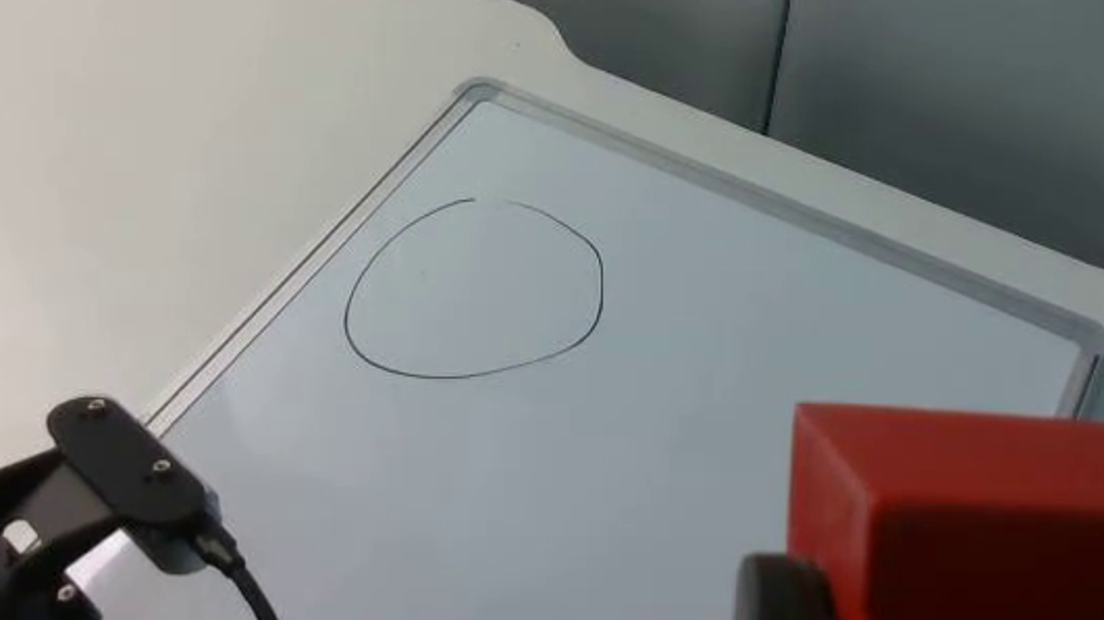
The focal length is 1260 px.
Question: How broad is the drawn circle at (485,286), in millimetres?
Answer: approx. 128 mm

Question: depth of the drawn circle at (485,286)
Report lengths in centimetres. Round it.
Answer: approx. 66 cm

